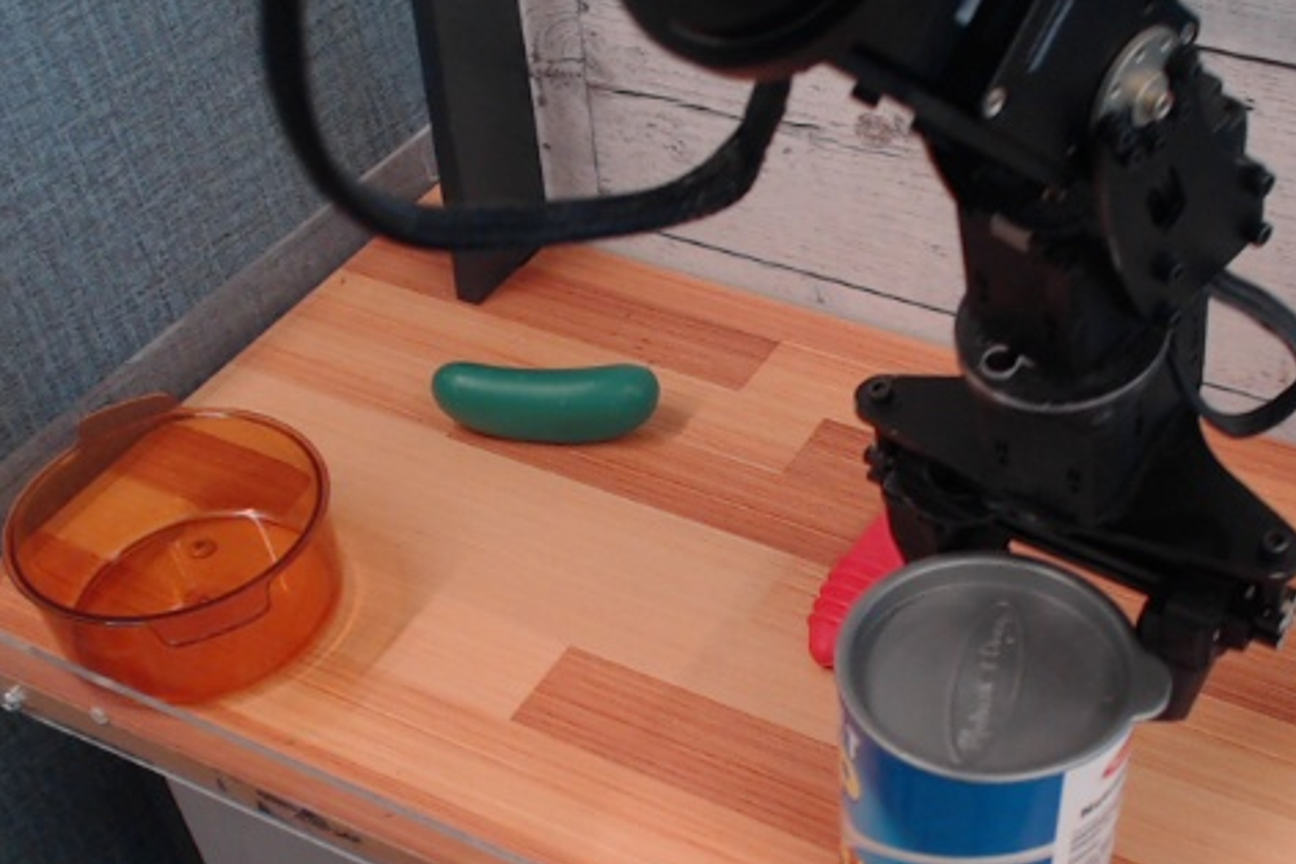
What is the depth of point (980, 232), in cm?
28.9
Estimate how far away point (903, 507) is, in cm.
37.3
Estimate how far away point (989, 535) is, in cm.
40.5
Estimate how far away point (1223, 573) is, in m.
0.341
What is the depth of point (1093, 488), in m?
0.329
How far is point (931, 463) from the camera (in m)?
0.369
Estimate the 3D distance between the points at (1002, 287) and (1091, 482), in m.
0.050
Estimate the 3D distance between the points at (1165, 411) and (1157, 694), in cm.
7.0
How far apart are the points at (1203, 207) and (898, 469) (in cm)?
11.1
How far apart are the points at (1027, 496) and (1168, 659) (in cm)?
4.9
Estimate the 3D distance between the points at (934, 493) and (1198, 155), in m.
0.121
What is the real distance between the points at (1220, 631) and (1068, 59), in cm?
14.9
